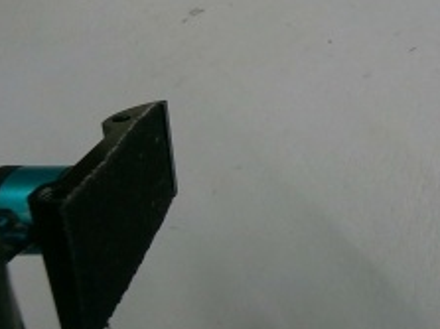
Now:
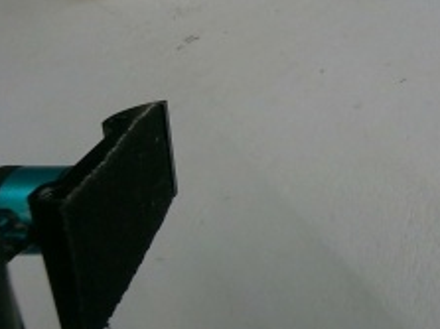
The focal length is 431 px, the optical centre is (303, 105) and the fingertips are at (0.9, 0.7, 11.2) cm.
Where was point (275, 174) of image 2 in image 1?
[285, 144]
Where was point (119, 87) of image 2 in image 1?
[124, 61]
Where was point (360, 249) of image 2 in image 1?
[366, 235]
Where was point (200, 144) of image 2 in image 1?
[209, 116]
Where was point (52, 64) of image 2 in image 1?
[55, 39]
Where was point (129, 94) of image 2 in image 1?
[135, 67]
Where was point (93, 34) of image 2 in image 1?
[95, 9]
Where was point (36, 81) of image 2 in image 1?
[39, 57]
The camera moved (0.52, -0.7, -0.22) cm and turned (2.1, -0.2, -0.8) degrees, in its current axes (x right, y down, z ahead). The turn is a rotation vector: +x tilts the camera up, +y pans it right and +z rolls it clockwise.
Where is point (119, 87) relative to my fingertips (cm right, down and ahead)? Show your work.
Match in image 1: (124, 61)
Lens distortion: small
Corrected for the turn = (124, 61) rotated by (-2.1, 0.2, 0.8) degrees = (127, 74)
Disparity in y = 74 − 87 = -13 px
Pixels from centre = 74 − 105 = -31 px
Depth = (focal length × move down − pixels from centre × move ahead) / disparity = (431 × (-0.7) − (-31) × (-0.22)) / (-13) = (-301.7 − 6.82) / (-13) = -308.52 / (-13) = 23.7 cm
Right of the camera = (x − centre x) × depth / focal length = (119 − 303) × 23.7 / 431 = -10.1 cm
Down from the camera = (y − centre y) × depth / focal length = (87 − 105) × 23.7 / 431 = -1.0 cm
Offset = (right, down, depth) − fingertips = (-10.1, -1.0, 23.7) − (0.9, 0.7, 11.2) = (-11.0, -1.7, 12.5) cm
If I closed now, would that point be between the fingertips? no
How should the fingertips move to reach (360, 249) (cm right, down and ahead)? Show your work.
Match in image 1: (366, 235)
Lens distortion: small
Corrected for the turn = (366, 235) rotated by (-2.1, 0.2, 0.8) degrees = (366, 253)
Disparity in x = 366 − 360 = 6 px, too small to triangulate
Depth by eye ≈ 16.5 cm
Right of the camera = (x − centre x) × depth / focal length = (360 − 303) × 16.5 / 431 = 2.2 cm
Down from the camera = (y − centre y) × depth / focal length = (249 − 105) × 16.5 / 431 = 5.5 cm
Offset = (right, down, depth) − fingertips = (2.2, 5.5, 16.5) − (0.9, 0.7, 11.2) = (1.3, 4.8, 5.3) cm
If I closed now, would that point be between the fingertips? no
